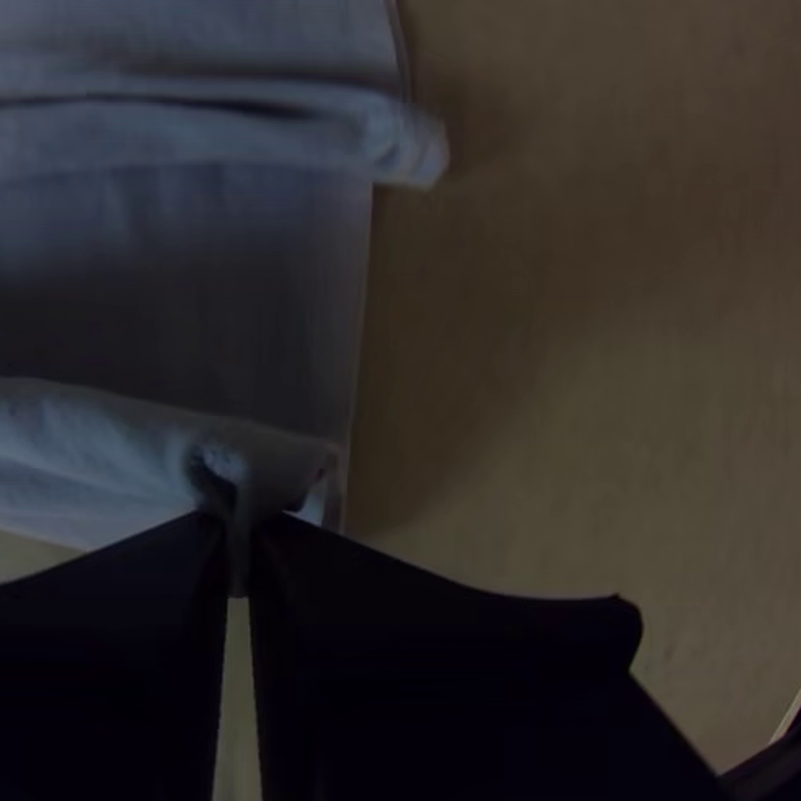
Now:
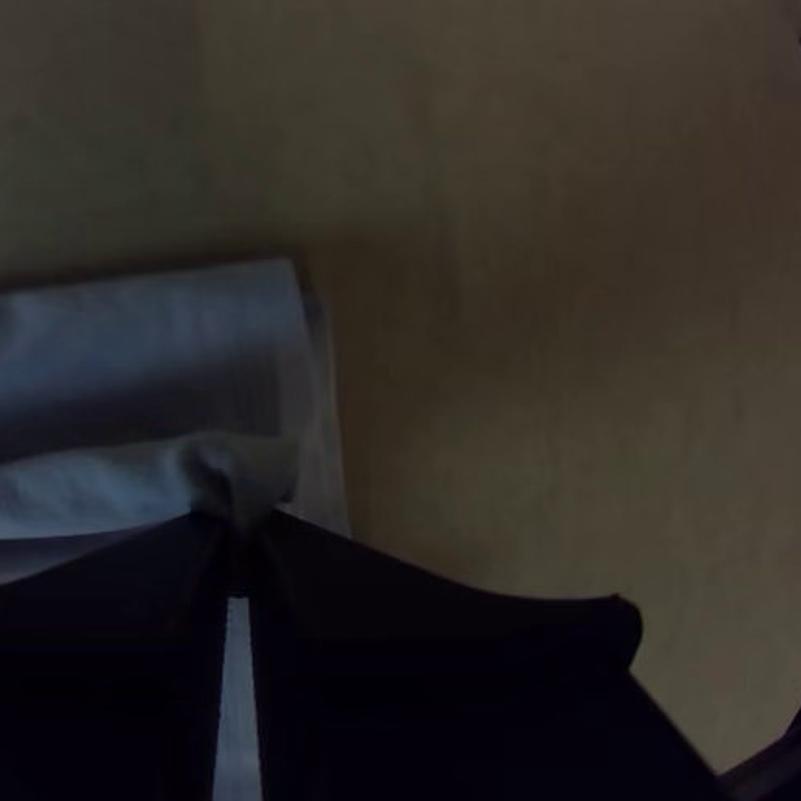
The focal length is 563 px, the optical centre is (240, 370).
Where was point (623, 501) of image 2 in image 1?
[645, 62]
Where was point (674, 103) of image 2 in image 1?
out of view
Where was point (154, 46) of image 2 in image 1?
out of view
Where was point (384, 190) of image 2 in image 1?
out of view
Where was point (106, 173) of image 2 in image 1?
out of view
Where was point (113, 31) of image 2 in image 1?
out of view
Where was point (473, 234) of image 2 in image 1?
out of view
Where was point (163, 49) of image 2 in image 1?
out of view
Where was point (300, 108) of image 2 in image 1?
out of view
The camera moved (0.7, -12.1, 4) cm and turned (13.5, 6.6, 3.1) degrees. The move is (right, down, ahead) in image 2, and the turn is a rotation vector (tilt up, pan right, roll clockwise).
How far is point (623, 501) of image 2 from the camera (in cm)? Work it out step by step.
In image 1: (645, 62)
Lens distortion: too large to triangulate
Depth by eye ≈ 13.7 cm
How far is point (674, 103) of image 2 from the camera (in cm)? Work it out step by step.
In image 1: out of view, so can't triangulate
Depth by eye ≈ 14.3 cm
